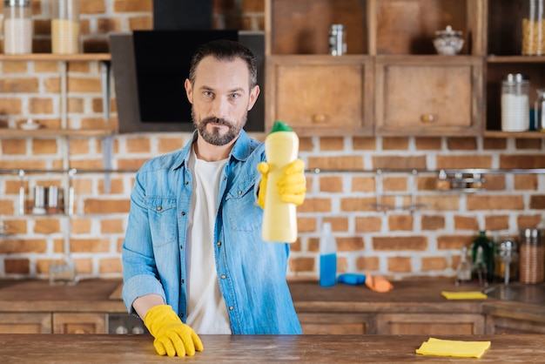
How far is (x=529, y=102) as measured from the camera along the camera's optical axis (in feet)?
11.1

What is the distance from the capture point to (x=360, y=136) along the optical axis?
11.1ft

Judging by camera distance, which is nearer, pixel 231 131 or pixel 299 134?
pixel 231 131

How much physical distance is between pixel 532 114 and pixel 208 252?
6.12ft

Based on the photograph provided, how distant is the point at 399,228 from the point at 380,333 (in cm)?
65

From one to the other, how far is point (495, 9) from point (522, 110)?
53 cm

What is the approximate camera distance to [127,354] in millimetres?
1737

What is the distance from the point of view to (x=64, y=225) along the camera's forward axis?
3451 millimetres

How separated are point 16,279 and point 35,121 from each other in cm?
74

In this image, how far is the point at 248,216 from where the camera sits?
2.04 meters

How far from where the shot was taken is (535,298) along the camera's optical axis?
9.92 feet

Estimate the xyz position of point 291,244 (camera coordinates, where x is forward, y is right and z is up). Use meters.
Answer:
(3.43, 0.09, -0.29)

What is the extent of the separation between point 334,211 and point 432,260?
1.68 feet

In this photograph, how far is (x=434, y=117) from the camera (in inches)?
125

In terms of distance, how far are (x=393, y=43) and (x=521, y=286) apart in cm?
123

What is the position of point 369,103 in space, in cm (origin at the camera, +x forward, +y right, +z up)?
(316, 41, 34)

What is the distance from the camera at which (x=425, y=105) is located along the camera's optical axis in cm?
317

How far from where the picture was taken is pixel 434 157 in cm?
345

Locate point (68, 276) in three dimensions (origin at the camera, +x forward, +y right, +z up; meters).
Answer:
(3.34, -0.92, -0.42)

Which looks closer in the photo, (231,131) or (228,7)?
(231,131)
